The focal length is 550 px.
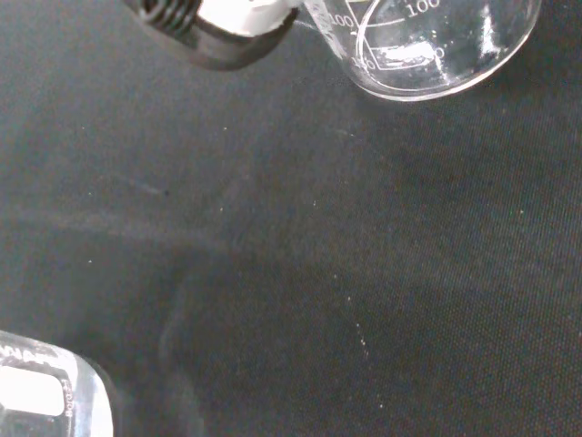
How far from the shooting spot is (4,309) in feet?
0.732

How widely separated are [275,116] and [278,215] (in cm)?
4.1

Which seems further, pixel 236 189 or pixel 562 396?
pixel 236 189

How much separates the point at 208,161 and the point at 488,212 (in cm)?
10.3

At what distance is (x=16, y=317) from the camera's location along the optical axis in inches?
8.57

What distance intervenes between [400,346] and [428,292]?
0.62 inches

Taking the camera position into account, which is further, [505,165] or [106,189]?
[106,189]

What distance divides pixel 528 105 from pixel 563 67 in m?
0.014

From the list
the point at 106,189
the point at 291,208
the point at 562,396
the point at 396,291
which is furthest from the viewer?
the point at 106,189

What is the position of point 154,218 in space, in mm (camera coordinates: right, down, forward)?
(-52, 0, 206)

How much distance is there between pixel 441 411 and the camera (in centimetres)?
13.3

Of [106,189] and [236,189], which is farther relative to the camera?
[106,189]

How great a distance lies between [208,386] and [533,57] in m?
0.134

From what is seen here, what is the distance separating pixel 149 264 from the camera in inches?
7.76

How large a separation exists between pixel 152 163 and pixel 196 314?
71 millimetres

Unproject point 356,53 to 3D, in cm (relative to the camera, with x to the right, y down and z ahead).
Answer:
(1.8, -4.7, 15.9)

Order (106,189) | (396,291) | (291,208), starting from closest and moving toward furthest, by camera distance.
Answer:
(396,291), (291,208), (106,189)

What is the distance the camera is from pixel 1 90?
0.991 ft

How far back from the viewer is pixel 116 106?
0.808ft

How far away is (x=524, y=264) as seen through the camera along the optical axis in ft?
0.453

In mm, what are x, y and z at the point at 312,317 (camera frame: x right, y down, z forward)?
(5, 28, 159)

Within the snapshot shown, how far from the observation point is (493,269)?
14.1 centimetres

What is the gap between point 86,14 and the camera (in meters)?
0.293
